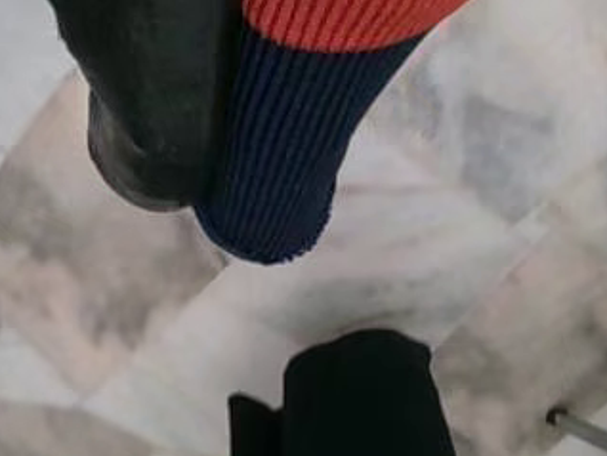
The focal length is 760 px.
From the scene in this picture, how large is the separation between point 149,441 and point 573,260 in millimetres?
674

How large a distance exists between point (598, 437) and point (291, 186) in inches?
43.63

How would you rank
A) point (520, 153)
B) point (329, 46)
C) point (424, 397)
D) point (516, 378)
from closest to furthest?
point (329, 46)
point (424, 397)
point (520, 153)
point (516, 378)

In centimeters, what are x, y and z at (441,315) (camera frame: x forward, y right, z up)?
(106.4, 18.2, -11.9)

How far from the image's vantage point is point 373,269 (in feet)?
3.30

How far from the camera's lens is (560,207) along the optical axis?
976mm

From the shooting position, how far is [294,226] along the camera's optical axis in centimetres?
8.5

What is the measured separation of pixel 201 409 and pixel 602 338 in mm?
578

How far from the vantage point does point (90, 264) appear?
0.96 metres

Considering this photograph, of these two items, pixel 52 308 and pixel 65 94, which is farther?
pixel 52 308

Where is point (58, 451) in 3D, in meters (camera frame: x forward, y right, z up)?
(1.182, -0.395, -0.361)

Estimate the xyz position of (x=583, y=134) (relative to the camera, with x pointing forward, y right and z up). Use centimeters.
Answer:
(92.2, 31.2, 10.5)

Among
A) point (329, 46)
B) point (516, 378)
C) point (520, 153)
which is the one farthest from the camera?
point (516, 378)

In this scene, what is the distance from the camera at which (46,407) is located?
3.668 feet

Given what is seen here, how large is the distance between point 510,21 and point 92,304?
2.009ft

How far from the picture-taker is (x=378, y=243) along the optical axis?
3.222ft

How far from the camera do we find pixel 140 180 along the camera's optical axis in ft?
0.27

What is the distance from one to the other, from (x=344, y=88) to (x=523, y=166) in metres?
0.91

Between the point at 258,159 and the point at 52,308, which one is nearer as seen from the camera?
the point at 258,159

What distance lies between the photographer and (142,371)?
108.9 centimetres

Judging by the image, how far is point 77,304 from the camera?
1.00m

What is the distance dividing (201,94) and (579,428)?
3.803 feet
